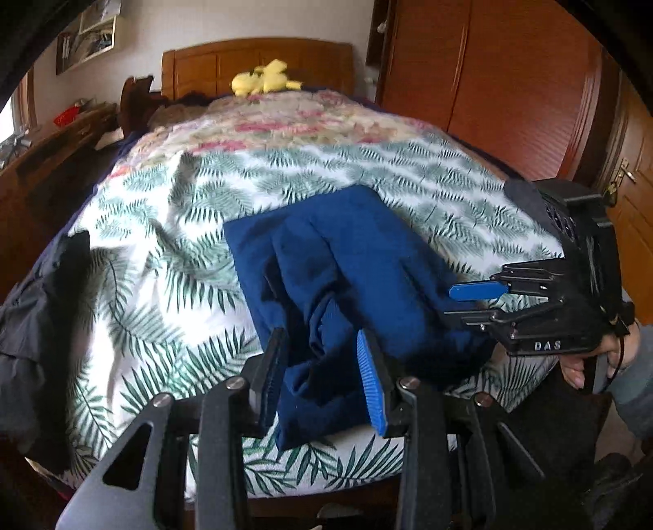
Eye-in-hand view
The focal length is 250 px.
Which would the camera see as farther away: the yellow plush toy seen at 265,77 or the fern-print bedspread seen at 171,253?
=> yellow plush toy
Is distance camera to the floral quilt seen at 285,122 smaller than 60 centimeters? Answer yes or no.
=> no
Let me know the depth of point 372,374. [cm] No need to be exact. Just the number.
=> 9
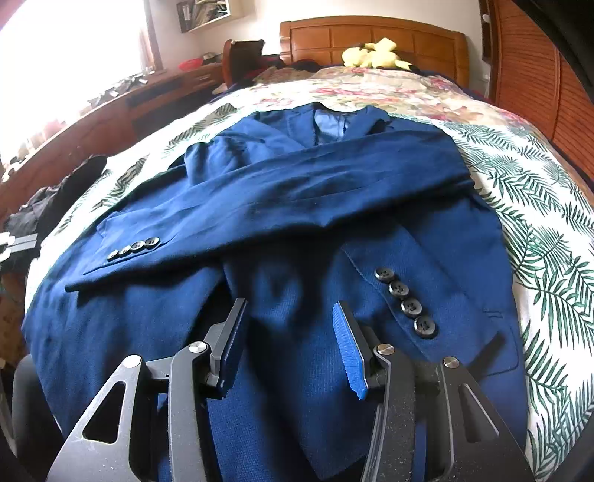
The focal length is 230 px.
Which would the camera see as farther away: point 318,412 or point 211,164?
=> point 211,164
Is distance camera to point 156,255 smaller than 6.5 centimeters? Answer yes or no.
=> no
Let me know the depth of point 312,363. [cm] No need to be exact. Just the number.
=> 10
